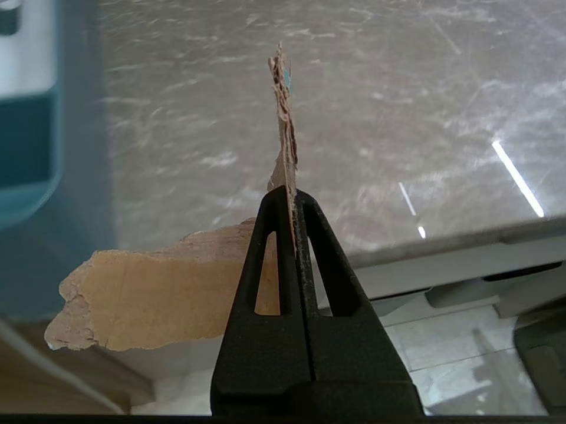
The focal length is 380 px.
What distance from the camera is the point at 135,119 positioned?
487 millimetres

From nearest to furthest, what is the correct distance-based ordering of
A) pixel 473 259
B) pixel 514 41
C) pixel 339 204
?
pixel 339 204
pixel 514 41
pixel 473 259

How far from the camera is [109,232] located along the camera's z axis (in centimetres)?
37.7

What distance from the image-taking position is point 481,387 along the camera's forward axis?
1199 mm

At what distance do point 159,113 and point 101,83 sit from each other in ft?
0.331

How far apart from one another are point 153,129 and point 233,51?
18.8 cm

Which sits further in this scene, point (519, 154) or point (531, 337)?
point (531, 337)

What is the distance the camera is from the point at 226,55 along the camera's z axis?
56.7 cm

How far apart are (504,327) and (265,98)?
1.209 m

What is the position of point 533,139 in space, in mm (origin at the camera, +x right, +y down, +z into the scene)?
(323, -93, 523)

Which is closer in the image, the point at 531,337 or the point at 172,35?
the point at 172,35

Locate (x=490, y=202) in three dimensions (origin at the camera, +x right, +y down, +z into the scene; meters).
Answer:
(0.237, -0.011, 0.463)

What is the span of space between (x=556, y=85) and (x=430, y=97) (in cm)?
19.5

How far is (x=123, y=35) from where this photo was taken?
1.892 feet

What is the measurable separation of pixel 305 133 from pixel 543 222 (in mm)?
296

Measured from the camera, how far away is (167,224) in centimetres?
40.9

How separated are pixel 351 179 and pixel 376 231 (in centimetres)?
7.2

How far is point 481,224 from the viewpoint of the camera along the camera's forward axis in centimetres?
44.5

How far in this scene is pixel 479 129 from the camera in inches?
20.70

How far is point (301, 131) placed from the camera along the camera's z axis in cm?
49.7

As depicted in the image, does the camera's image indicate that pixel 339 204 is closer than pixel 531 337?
Yes

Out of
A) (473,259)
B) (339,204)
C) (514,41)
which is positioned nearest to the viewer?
(339,204)

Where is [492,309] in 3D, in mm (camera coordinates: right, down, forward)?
(697, 327, 1338)
